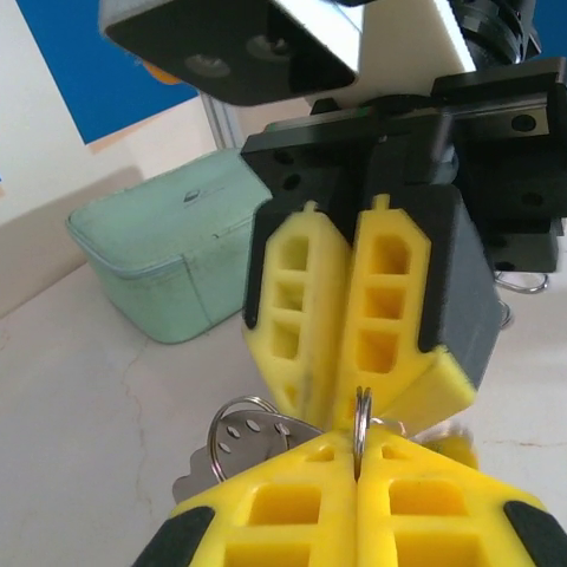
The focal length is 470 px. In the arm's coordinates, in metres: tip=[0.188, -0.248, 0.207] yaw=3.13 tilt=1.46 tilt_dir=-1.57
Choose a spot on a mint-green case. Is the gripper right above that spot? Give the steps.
Mint-green case: pixel (165, 242)
Where the gripper would land: (359, 455)
Offset right in the picture ~ -0.196 m
Offset up in the picture ~ 0.329 m
Picture right, in the arm's axes = (cos(yaw), sin(yaw)) = (cos(3.13), sin(3.13)) = (-1.000, 0.012)
Picture up, in the arm's axes = (-sin(yaw), cos(yaw)) = (-0.012, -1.000)
Move = offset right * picture right + offset up * picture up = -0.196 * (-1.000, 0.012) + 0.329 * (-0.012, -1.000) = (0.192, -0.331) m
Goal = tip + move = (0.188, -0.248) + (0.192, -0.331) = (0.380, -0.579) m
Distance to move = sqrt(0.192**2 + (-0.331)**2) = 0.383 m
Lined up (within 0.02 m)? 0.383 >= 0.02, so no
